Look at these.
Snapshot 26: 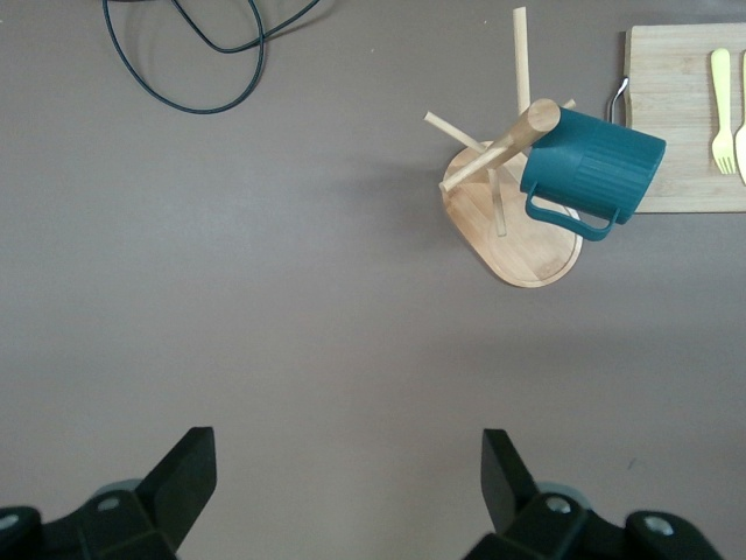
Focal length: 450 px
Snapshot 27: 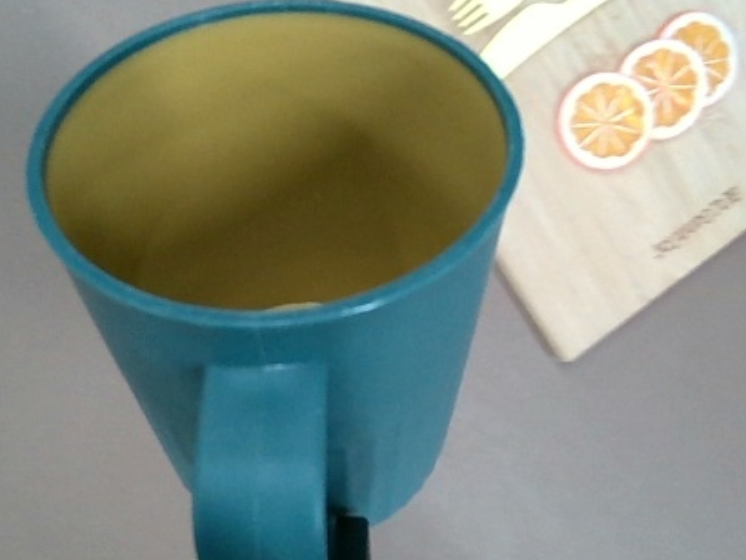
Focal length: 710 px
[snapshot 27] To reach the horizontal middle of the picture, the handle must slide right.
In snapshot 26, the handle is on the right.
